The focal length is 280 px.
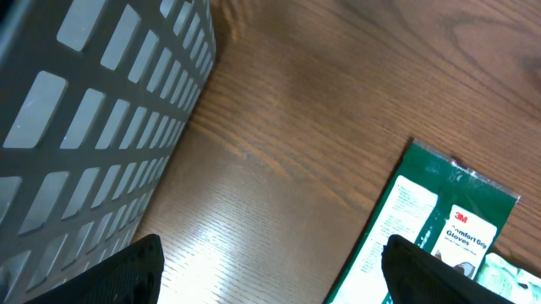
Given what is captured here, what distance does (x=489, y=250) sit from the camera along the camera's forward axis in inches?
12.58

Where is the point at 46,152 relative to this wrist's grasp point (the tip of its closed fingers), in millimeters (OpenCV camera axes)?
(-80, -34, 2)

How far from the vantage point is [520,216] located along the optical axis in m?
0.327

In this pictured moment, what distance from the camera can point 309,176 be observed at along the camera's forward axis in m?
0.323

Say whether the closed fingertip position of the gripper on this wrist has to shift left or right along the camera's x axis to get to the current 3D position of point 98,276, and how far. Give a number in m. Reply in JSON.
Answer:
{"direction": "left", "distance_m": 0.040}

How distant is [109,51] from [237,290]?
0.966ft

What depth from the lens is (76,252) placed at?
0.156 metres

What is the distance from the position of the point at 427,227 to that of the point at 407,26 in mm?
239

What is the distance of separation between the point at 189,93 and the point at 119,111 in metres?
0.113

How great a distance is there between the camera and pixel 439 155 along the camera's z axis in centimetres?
32.3

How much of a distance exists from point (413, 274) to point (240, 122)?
26.8 centimetres

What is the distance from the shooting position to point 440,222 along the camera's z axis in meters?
0.312

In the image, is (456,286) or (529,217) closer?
(456,286)

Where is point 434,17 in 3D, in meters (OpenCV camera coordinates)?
(0.196, -0.164, 0.328)

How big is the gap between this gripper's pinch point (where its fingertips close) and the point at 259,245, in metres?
0.238

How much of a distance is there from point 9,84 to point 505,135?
434 millimetres

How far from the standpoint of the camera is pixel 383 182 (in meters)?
0.324

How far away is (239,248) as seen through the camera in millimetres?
321

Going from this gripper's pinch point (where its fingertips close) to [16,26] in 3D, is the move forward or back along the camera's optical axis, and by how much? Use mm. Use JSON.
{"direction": "back", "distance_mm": 26}

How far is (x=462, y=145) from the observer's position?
327mm

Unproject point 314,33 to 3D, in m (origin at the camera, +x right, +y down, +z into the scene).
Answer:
(0.050, -0.142, 0.325)

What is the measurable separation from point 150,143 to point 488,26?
0.402 m

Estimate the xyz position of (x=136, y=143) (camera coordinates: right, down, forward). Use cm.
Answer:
(-8.5, -0.5, 17.0)

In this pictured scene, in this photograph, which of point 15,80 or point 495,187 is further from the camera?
point 495,187
